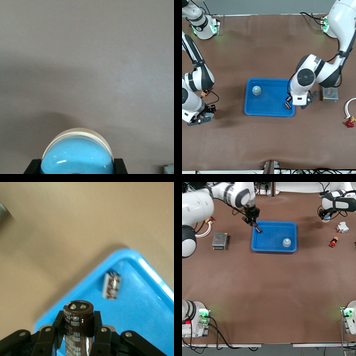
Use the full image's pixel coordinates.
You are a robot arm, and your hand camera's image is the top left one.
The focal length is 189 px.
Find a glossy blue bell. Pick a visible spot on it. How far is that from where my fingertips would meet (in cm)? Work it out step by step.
Where the fingertips would meet: at (77, 166), depth: about 16.4 cm
Glossy blue bell: at (78, 168), depth: about 12.8 cm
Ahead = object depth - fingertip depth = 12.8 - 16.4 = -3.6 cm
Right of the fingertips: about 0.4 cm
Down from the fingertips: about -1.2 cm
Straight-line distance = sqrt(ahead^2 + right^2 + down^2) = sqrt((-3.6)^2 + 0.4^2 + (-1.2)^2) = 3.8 cm
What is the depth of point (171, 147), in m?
0.237
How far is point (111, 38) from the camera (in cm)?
21.9
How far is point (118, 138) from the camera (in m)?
0.232
